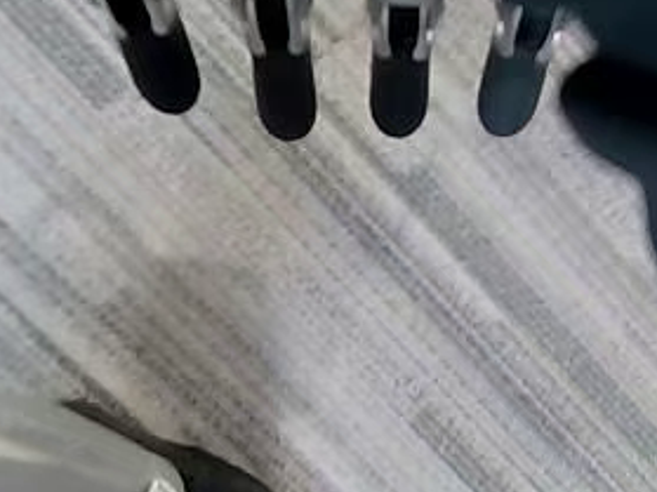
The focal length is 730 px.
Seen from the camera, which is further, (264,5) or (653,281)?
(653,281)

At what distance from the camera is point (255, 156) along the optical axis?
55.7 cm

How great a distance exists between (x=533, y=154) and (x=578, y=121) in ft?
1.693

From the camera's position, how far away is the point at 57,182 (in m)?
0.537

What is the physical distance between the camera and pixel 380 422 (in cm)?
53.1

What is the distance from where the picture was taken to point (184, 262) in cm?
53.6

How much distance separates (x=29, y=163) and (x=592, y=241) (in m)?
0.412

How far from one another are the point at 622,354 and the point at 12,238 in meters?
0.453

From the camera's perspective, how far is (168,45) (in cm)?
15.6

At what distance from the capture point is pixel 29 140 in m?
0.541

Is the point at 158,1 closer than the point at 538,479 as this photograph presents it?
Yes

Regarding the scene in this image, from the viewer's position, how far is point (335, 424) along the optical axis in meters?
0.527

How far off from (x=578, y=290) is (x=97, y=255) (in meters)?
0.355

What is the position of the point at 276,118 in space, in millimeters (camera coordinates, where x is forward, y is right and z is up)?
(197, -13, 31)

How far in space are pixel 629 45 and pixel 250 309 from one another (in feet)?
1.553

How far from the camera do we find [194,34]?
567 millimetres

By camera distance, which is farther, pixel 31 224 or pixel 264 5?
pixel 31 224

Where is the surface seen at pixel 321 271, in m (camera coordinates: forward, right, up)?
(0.546, -0.005, -0.020)

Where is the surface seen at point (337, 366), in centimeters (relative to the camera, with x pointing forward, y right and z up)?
(53.5, 0.6, -8.8)

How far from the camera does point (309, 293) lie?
542 mm

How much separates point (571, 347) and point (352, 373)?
0.568 ft
